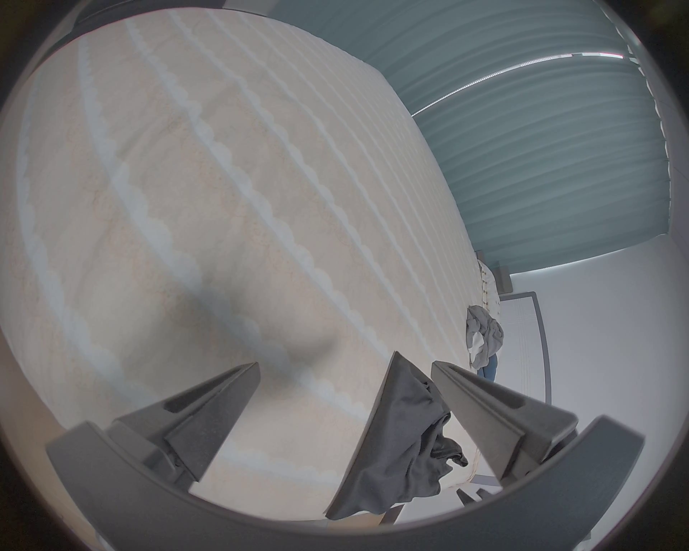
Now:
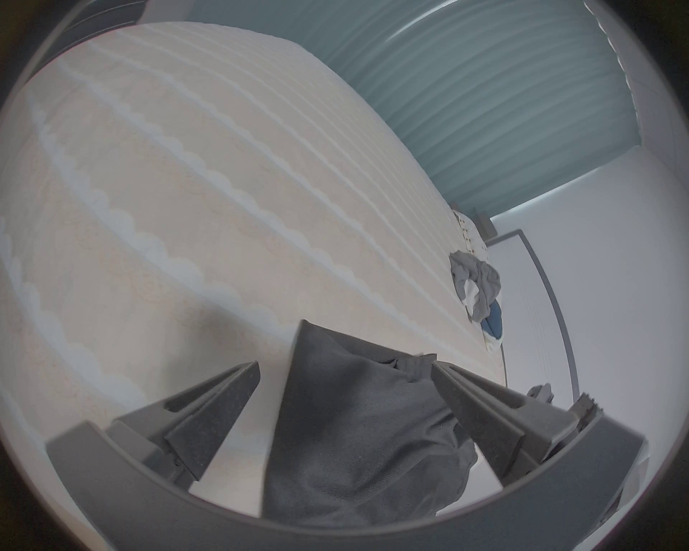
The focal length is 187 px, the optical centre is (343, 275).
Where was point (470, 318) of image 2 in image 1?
[471, 364]
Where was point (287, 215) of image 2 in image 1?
[395, 283]
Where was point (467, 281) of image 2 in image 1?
[476, 333]
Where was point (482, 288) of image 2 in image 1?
[487, 342]
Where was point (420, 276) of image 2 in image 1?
[447, 326]
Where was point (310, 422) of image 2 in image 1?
[396, 406]
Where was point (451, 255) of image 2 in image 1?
[469, 308]
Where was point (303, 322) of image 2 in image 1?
[396, 352]
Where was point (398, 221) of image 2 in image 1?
[442, 282]
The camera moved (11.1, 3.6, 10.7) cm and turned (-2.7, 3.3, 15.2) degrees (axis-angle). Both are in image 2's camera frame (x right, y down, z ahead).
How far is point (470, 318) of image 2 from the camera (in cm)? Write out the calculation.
In image 1: (471, 364)
Lens distortion: too large to triangulate
Depth by eye ≈ 50.6 cm
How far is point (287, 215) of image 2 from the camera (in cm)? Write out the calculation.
In image 1: (395, 283)
Lens distortion: small
With the camera's turn undone = (395, 283) rotated by (2.7, -3.3, -15.2) degrees = (383, 262)
Disparity in x = 383 - 287 = 96 px
Pixels from centre = 383 - 343 = 40 px
Depth = (focal length · move right - pixels from centre · move ahead) / disparity = (187 · 11.1 - 40 · 10.7) / 96 = (2075.7 - 428) / 96 = 1647.7 / 96 = 17.2 cm
